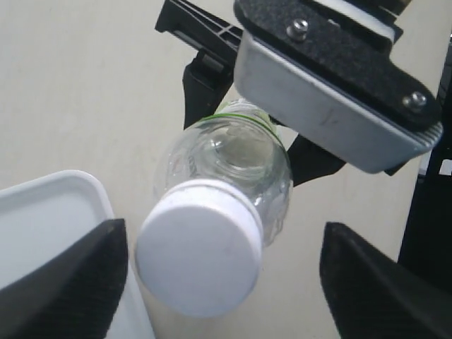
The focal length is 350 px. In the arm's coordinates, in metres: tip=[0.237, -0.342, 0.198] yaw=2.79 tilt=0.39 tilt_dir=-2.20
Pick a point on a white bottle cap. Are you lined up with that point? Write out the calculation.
White bottle cap: at (199, 256)
Spot straight below the gripper: (229, 246)
Offset right in the picture ≈ -0.011 m
Offset up in the picture ≈ 0.001 m
Picture right, in the arm's axes = (cos(yaw), sin(yaw)) = (cos(2.79), sin(2.79)) = (-0.939, 0.344)
Picture up, in the arm's axes = (-sin(yaw), cos(yaw)) = (-0.344, -0.939)
Move = offset right · picture right + offset up · picture up = -0.011 · (-0.939, 0.344) + 0.001 · (-0.344, -0.939) = (0.010, -0.005) m
Goal = tip + move = (0.237, -0.342) + (0.010, -0.005) = (0.247, -0.347) m
Length of the move = √(0.010² + (-0.005)²) = 0.011 m
Lined up (within 0.02 m)? 0.011 < 0.02, so yes
